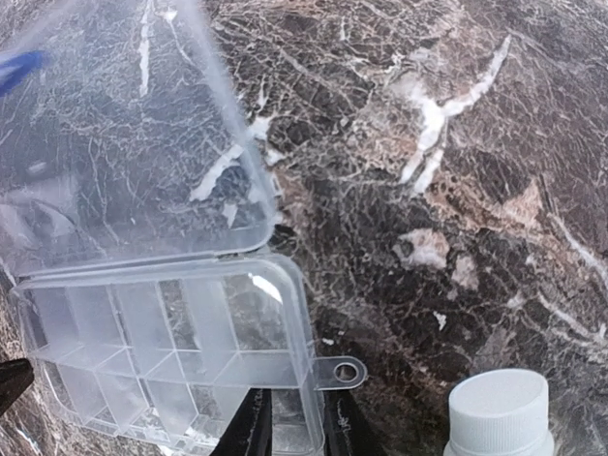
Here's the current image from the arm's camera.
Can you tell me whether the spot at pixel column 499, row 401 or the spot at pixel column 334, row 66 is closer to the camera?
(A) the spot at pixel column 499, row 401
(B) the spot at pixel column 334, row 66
A
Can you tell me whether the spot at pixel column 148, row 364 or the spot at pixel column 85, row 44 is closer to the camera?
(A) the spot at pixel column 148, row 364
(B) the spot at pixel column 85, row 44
A
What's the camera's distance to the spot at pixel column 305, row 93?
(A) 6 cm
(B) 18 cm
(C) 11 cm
C
